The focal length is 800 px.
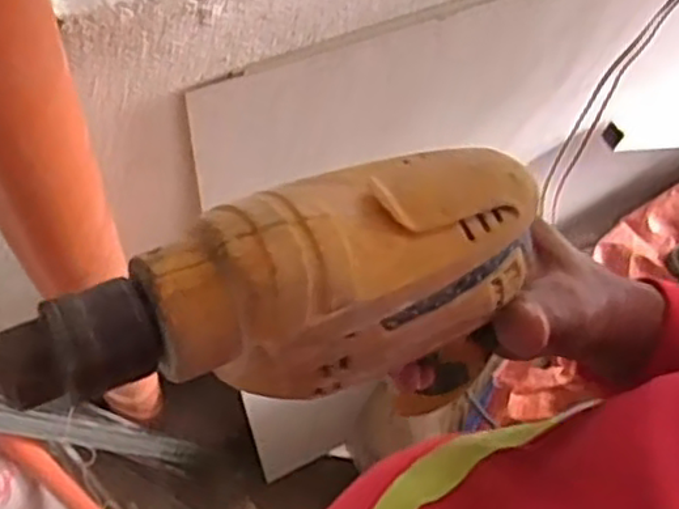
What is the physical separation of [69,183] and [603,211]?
4.029ft

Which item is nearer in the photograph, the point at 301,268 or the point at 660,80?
the point at 301,268

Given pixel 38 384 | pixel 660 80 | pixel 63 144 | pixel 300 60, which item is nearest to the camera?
pixel 38 384

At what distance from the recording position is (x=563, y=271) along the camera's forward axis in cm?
35.7

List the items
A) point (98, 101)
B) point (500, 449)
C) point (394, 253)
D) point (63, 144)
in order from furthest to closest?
point (98, 101) → point (63, 144) → point (500, 449) → point (394, 253)

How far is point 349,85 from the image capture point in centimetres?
97.1

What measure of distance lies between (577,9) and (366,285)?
35.59 inches

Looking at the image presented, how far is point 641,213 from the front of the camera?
5.170 feet

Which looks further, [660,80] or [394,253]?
[660,80]

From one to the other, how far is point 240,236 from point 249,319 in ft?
0.083

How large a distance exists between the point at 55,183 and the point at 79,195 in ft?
0.168

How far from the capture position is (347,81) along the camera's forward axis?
963mm

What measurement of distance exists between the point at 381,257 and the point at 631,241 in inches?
54.23

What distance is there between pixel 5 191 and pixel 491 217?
0.445 metres

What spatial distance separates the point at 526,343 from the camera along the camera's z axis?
312mm

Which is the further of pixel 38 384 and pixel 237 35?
pixel 237 35

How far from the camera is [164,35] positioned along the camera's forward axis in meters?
0.754

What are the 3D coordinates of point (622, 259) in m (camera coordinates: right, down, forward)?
(0.511, 0.007, 1.509)

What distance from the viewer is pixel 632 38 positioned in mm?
1158

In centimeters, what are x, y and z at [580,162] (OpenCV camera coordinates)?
(41.8, -16.2, 143.1)

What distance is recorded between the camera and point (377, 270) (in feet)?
0.838

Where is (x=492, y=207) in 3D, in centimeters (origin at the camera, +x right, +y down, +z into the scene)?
(5.2, -1.7, 28.0)

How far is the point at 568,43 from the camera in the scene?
3.653 feet
